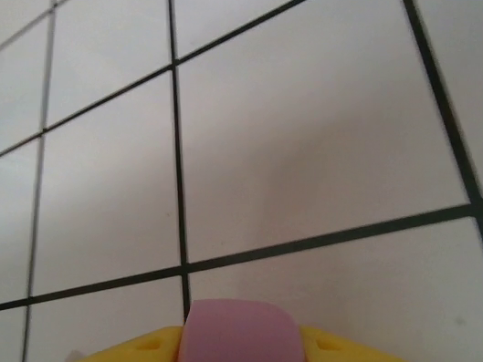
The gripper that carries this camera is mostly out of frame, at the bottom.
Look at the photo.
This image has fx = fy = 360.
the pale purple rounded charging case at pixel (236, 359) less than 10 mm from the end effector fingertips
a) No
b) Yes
a) No
